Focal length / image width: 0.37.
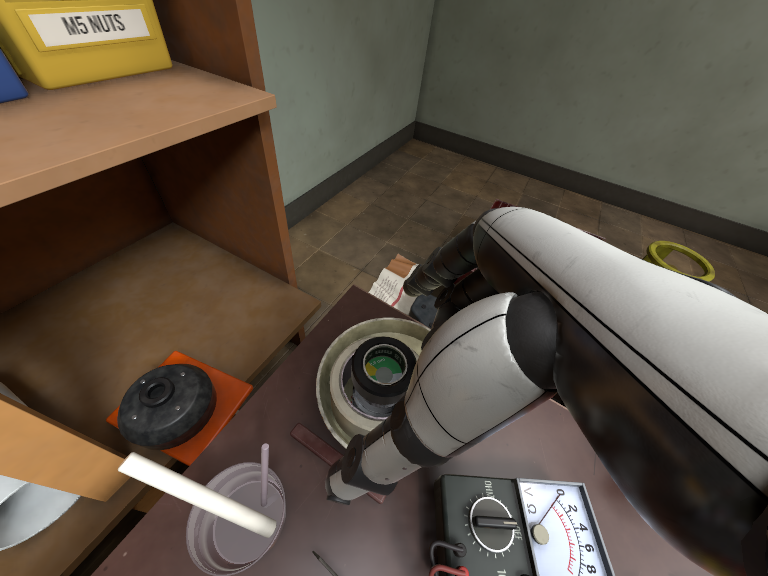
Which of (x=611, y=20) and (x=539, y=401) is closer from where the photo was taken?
(x=539, y=401)

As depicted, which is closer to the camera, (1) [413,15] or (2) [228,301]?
(2) [228,301]

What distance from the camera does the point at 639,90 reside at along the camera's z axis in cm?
130.4

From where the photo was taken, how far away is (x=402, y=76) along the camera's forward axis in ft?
4.90

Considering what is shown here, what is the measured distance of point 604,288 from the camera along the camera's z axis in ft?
0.27

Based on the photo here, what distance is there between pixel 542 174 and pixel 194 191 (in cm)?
168.7

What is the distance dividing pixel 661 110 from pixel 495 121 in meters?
0.69

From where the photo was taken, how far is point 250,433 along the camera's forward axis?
0.850 feet

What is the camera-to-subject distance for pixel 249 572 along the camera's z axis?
0.20 metres

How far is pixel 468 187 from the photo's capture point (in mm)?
1575

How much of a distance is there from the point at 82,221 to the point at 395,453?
0.79m

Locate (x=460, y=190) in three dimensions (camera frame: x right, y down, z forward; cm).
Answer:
(38.4, -49.0, 154.7)

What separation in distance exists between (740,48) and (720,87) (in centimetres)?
12.0

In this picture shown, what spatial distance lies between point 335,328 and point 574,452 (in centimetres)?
25.3

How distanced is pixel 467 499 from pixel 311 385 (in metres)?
0.16

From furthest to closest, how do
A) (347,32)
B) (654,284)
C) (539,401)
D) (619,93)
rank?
(619,93) > (347,32) > (539,401) > (654,284)

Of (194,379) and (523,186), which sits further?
(523,186)

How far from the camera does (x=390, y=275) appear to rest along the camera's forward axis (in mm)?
1072

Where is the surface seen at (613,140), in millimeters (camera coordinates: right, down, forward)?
(1079, -694, 1449)

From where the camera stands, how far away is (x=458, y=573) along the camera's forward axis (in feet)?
0.60

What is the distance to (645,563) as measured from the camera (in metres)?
0.23

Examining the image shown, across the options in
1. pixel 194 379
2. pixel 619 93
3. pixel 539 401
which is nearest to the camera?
pixel 539 401

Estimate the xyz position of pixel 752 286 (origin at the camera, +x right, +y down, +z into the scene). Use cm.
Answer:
(151.8, -0.6, 126.9)
